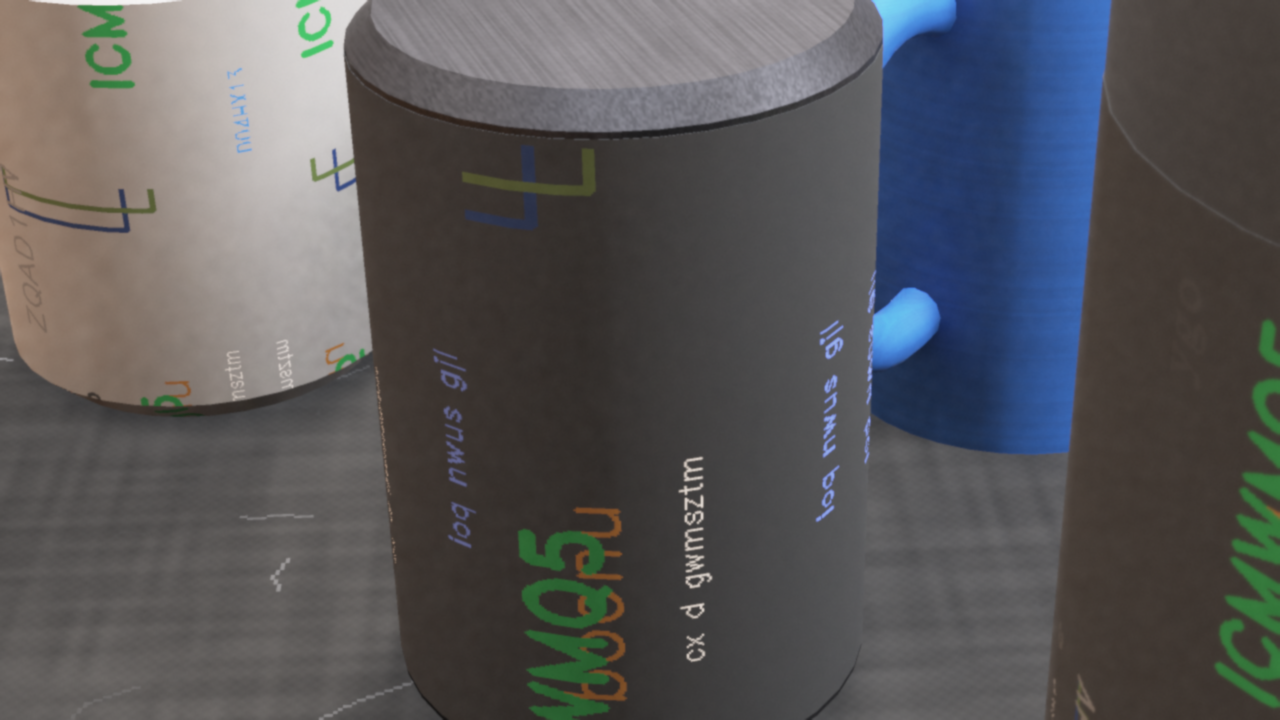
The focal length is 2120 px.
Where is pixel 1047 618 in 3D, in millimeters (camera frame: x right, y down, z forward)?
(67, 42, 347)

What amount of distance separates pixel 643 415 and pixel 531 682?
0.161 ft

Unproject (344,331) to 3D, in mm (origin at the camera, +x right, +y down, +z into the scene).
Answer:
(-57, -6, 410)

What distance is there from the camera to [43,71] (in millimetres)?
371

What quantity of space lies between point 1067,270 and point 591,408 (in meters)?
0.13

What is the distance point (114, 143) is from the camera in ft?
1.23

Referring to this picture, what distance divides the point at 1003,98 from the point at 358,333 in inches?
5.30

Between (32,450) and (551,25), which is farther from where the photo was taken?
(32,450)

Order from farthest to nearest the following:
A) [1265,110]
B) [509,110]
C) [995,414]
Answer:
1. [995,414]
2. [509,110]
3. [1265,110]

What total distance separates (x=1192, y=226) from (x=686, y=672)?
174 mm

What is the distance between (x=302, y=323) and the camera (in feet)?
1.32

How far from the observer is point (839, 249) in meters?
0.28

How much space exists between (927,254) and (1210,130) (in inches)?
9.61

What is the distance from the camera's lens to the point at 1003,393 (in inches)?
15.17

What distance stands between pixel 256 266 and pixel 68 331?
40 mm

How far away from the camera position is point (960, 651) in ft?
1.12

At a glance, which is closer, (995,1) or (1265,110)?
(1265,110)

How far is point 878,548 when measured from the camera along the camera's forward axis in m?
0.37

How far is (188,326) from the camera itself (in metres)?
0.39

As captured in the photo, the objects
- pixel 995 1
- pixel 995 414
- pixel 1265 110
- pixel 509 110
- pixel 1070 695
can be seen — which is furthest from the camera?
pixel 995 414

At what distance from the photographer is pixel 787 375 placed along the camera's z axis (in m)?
0.28

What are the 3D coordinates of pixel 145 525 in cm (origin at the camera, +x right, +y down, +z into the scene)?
(-8.8, 2.9, 37.7)

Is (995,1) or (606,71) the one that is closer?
(606,71)
